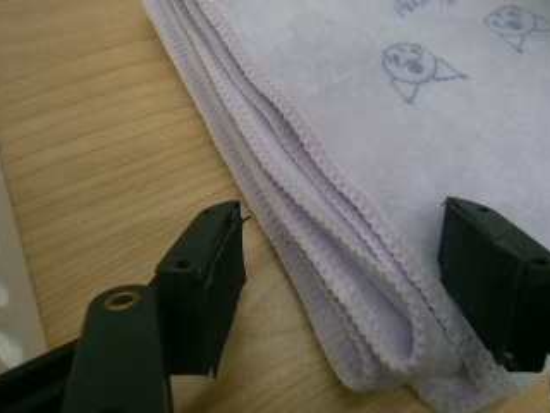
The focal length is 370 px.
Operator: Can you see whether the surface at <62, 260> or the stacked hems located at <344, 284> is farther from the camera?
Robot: the surface at <62, 260>
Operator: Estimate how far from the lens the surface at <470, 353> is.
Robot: about 0.079 m
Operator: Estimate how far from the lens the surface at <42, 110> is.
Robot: about 0.146 m
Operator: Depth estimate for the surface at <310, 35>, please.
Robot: about 0.113 m
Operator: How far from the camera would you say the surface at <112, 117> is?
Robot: about 0.145 m
